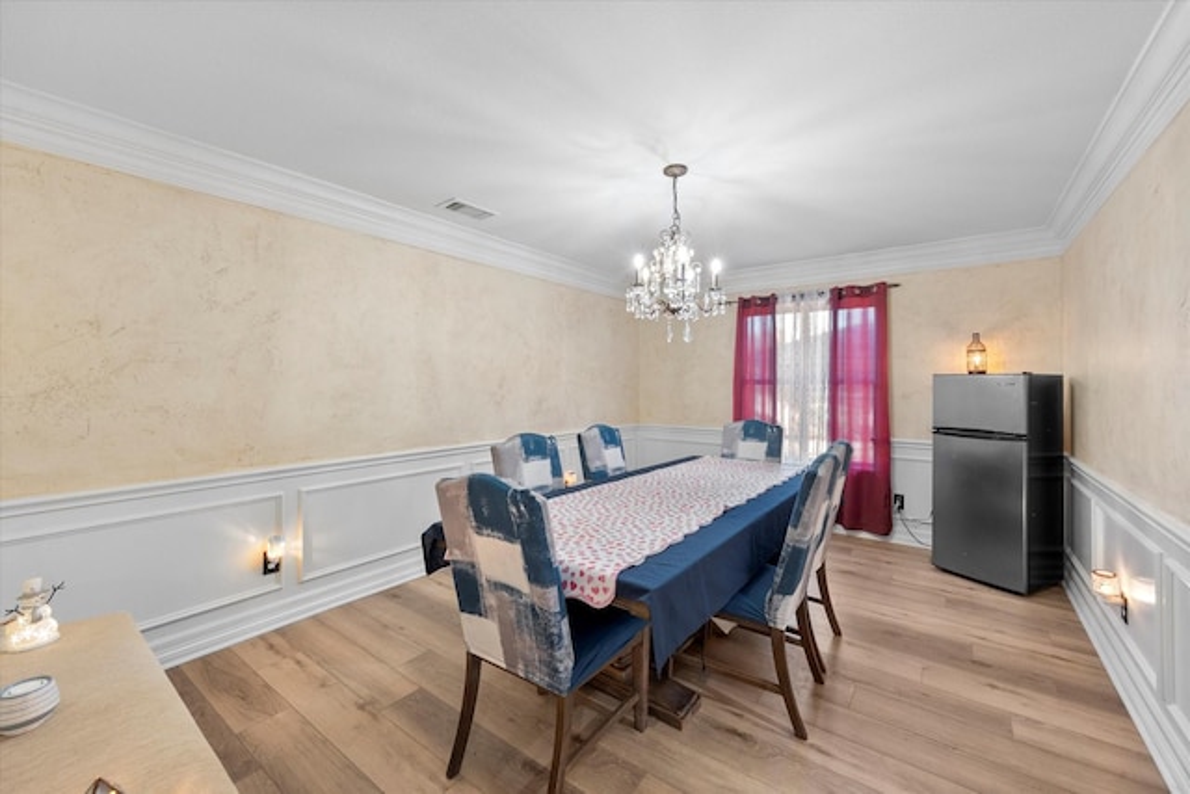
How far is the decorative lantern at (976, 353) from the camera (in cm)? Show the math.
Opposite edges: (975, 332), (977, 374)
Physical span ≈ 32.5 cm
Span in the image = √((977 - 975)² + (374 - 332)²) = 42 px
Focal length ≈ 490 px
Depth = focal length · physical span / span in the image = 490 · 32.5 / 42 = 379.2 cm
